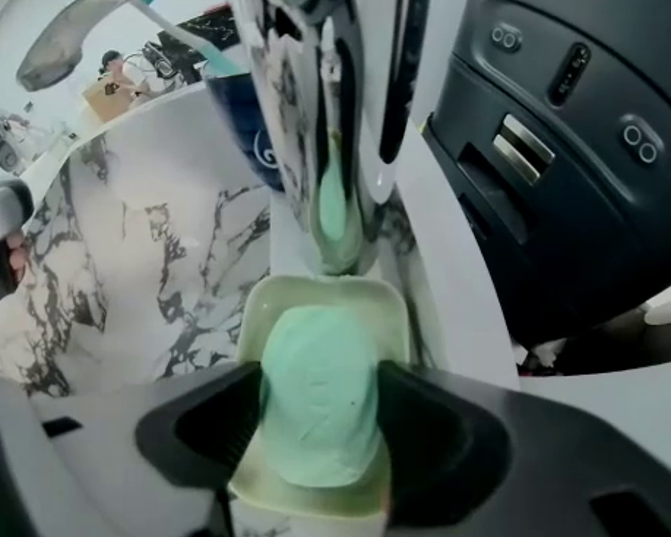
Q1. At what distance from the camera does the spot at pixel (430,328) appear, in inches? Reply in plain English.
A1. From where the picture was taken, the spot at pixel (430,328) is about 3.7 inches away.

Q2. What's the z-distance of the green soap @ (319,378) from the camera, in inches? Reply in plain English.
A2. In camera coordinates, the green soap @ (319,378) has a depth of 3.5 inches.

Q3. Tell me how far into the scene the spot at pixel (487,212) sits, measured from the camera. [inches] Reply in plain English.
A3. Measured from the camera, the spot at pixel (487,212) is 14.9 inches away.

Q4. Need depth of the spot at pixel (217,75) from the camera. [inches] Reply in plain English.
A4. The scene depth at the spot at pixel (217,75) is 3.0 inches.

